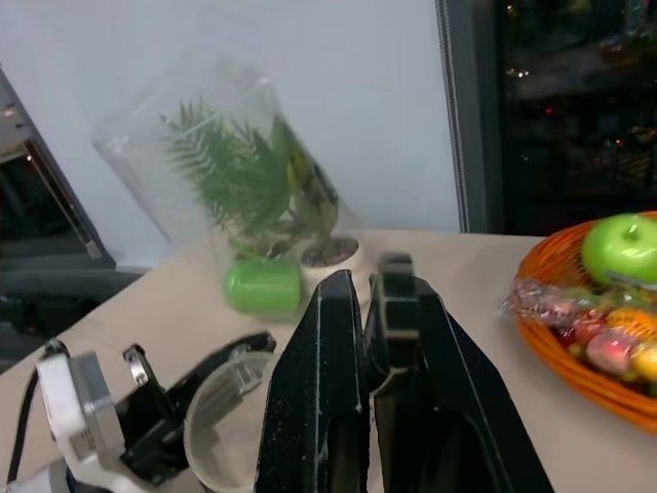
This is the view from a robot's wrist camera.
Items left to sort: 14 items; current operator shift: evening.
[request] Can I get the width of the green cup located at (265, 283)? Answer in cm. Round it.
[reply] 9 cm
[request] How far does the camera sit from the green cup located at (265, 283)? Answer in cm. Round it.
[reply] 47 cm
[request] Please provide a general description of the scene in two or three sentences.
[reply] A black gripper extends over a pale tabletop, with a white and black mechanical device and a round translucent object to its left. Behind it are a green cylindrical object lying on its side and a potted plant in clear wrapping, while an orange basket of colourful fruit-like items stands on the right. A pale wall and a dark window form the background.
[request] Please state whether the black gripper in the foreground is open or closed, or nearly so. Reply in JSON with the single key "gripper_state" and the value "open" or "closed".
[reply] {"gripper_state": "closed"}
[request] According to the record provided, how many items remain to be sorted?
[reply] 14 items
